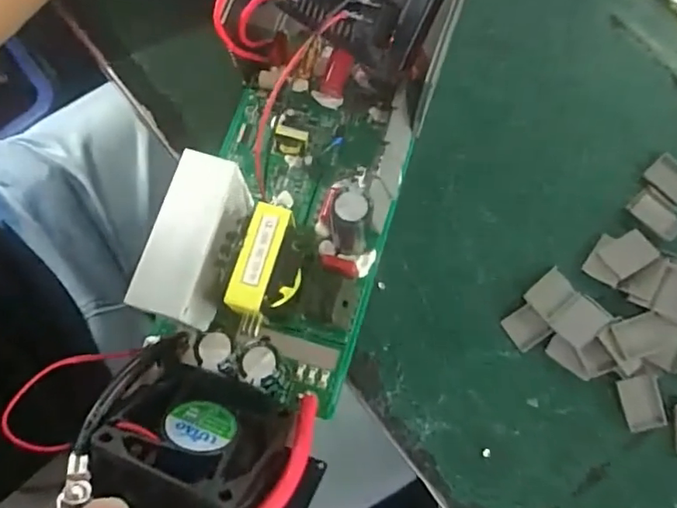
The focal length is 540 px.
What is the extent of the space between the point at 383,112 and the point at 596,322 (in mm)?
152

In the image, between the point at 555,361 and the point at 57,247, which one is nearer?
the point at 555,361

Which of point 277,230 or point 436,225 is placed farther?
point 436,225

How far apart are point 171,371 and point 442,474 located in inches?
5.38

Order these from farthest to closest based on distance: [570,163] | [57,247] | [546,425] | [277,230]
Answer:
[57,247]
[570,163]
[546,425]
[277,230]

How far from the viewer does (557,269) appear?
0.279m

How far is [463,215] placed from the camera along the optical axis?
289 millimetres

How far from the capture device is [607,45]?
0.305 meters

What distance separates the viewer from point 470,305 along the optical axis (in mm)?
279

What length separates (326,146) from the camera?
0.931 ft

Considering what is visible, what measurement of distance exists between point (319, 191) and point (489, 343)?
0.378 ft

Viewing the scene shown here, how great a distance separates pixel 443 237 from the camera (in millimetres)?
287

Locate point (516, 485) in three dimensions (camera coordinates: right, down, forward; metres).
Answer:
(0.085, 0.110, 0.259)

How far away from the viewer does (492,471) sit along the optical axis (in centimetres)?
26.0

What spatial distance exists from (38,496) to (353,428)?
11.50 inches

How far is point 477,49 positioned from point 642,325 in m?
0.168

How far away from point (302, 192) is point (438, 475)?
0.505 feet

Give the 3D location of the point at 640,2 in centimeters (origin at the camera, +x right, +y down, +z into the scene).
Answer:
(17.5, -14.6, 31.6)

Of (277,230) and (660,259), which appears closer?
(277,230)

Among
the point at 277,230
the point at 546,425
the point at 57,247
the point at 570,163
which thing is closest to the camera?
the point at 277,230

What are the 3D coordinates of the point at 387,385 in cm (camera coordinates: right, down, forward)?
(2.4, 6.5, 27.1)

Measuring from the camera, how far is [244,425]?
0.742ft

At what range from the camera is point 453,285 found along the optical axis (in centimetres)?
28.2
